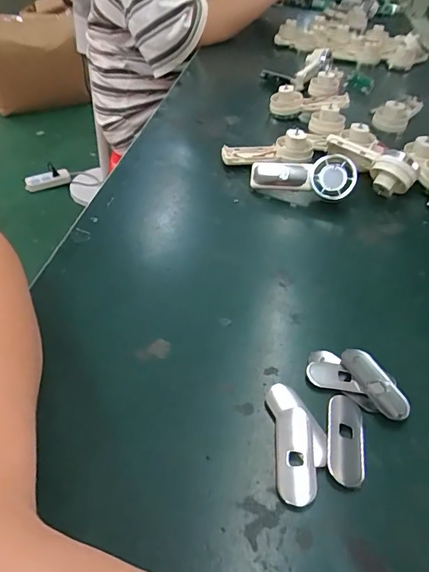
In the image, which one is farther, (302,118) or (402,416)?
(302,118)

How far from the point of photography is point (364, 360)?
0.27 m

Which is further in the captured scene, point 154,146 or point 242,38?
point 242,38

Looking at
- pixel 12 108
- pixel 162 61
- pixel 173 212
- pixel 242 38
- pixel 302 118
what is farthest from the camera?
pixel 12 108

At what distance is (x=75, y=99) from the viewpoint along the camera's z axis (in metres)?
1.85

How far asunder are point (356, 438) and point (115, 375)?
14.1 centimetres

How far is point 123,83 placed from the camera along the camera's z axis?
882 mm

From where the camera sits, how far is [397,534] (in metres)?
0.20

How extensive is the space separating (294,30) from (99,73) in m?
0.39

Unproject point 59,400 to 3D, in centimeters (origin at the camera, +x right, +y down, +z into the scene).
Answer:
(-8.8, 6.5, 25.3)

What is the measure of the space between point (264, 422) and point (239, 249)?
152 millimetres

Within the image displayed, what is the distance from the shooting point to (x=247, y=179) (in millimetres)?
440

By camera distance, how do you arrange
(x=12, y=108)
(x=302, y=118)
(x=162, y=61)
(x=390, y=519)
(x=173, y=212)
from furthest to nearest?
(x=12, y=108)
(x=162, y=61)
(x=302, y=118)
(x=173, y=212)
(x=390, y=519)

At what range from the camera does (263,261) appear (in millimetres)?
345

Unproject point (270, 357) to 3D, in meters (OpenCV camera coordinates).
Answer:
(0.035, 0.045, 0.278)

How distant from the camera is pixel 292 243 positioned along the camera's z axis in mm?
371

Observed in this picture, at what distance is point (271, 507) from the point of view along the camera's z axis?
21.2 centimetres

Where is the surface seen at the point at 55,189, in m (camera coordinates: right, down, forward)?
(-0.584, -0.353, 1.628)

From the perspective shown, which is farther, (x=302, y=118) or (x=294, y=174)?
(x=302, y=118)

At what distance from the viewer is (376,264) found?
1.139ft

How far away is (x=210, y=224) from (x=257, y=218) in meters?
0.04

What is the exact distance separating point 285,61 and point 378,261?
21.69 inches

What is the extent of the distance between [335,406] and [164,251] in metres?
0.18
